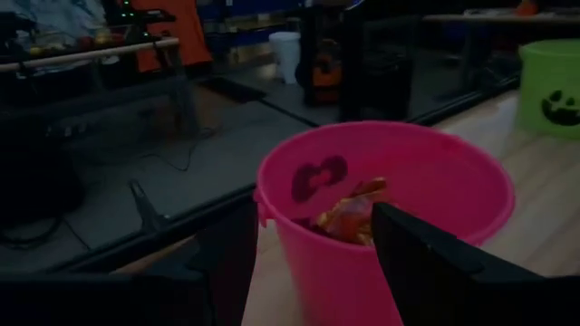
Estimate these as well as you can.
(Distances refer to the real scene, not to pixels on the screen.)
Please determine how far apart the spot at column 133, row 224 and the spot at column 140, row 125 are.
The segment joining the spot at column 133, row 224 and the spot at column 140, row 125 has a length of 1.58 m.
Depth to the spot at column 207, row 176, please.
The distance between the lens and the spot at column 207, row 176 is 2.06 m.
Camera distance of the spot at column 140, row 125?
The picture puts the spot at column 140, row 125 at a depth of 2.94 m.
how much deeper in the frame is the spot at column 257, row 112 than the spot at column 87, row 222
Relative to the camera, the spot at column 257, row 112 is deeper than the spot at column 87, row 222 by 1.36 m.
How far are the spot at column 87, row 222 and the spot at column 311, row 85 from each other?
From the spot at column 87, row 222 to the spot at column 311, row 85 it is 2.27 m.
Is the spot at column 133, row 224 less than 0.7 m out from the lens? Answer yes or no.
no
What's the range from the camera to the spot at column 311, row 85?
The spot at column 311, row 85 has a depth from the camera of 3.06 m.
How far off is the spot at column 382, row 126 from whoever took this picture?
The spot at column 382, row 126 sits 0.24 m from the camera.
